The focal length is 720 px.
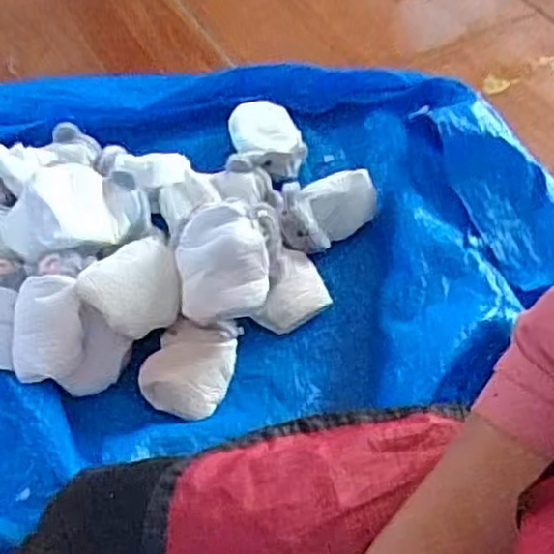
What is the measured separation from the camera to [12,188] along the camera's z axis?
3.650ft

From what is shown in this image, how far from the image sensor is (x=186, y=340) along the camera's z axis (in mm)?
957

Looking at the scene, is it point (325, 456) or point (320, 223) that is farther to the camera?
point (320, 223)

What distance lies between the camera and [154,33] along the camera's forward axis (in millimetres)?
1415

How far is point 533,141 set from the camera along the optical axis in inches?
52.32

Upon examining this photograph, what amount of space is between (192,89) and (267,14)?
248 mm

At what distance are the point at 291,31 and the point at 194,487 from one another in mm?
1169

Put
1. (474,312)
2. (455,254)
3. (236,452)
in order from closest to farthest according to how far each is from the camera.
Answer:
1. (236,452)
2. (474,312)
3. (455,254)

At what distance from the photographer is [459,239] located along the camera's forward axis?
1071mm

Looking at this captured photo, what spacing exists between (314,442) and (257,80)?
3.041ft

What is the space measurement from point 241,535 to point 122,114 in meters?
0.974

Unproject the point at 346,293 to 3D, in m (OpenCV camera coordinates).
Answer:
(0.100, 0.026, 1.061)

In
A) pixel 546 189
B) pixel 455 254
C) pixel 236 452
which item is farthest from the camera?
pixel 546 189

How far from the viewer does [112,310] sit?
3.069 feet

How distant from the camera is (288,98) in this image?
1.271 metres

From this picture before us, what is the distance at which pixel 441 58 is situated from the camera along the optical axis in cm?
144.0

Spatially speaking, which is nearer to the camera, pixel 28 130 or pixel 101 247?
pixel 101 247

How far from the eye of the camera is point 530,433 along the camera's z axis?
0.398m

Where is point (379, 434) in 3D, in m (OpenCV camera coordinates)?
(0.067, 0.104, 0.472)

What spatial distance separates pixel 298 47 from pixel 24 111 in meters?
0.553

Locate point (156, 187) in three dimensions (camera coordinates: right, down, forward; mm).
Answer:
(-184, -135, 1108)

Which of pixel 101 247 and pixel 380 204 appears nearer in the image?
pixel 101 247

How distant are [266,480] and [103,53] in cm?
123.4
